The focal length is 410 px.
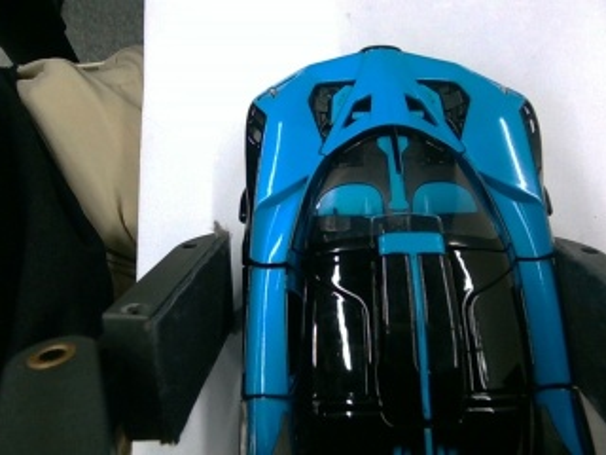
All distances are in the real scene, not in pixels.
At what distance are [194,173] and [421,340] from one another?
3.26 inches

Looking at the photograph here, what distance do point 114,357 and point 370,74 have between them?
0.269ft

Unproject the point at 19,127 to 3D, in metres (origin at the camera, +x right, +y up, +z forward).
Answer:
(-0.141, 0.050, 0.219)

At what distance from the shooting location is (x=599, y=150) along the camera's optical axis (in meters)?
0.111

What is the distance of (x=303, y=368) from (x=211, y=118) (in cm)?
8.5

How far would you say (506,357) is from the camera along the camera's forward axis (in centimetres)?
6.1

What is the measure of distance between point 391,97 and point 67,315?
17.2cm

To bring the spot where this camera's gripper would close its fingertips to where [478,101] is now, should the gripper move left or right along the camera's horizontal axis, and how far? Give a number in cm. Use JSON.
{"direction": "right", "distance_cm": 2.2}

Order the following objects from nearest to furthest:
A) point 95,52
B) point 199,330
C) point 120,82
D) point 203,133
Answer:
point 199,330, point 203,133, point 120,82, point 95,52

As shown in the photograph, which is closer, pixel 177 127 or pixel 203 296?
pixel 203 296

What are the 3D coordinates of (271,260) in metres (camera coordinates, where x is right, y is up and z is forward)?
(-0.005, -0.006, 0.073)

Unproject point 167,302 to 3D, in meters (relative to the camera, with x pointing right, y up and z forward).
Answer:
(-0.021, -0.012, 0.067)

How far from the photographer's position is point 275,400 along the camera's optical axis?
0.066 metres

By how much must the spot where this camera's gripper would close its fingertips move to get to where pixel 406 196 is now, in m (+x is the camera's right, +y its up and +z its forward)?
(0.002, 0.013, -0.027)

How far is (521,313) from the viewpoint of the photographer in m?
0.065

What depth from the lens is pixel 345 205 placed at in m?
0.074

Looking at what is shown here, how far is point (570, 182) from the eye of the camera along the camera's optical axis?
10.8cm

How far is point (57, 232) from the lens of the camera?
0.200 meters

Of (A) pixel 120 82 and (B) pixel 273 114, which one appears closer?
(B) pixel 273 114

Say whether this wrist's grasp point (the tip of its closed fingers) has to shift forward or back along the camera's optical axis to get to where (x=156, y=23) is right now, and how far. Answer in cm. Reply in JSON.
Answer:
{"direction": "forward", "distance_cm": 2.8}

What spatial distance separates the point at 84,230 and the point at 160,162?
0.116m

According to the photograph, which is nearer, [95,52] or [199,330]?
[199,330]

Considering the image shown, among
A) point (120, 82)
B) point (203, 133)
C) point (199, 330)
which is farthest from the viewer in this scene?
point (120, 82)

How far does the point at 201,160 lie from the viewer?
120 mm

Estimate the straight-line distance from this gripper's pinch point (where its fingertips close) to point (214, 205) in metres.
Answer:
0.045

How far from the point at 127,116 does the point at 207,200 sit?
6.04 inches

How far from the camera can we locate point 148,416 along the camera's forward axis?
66mm
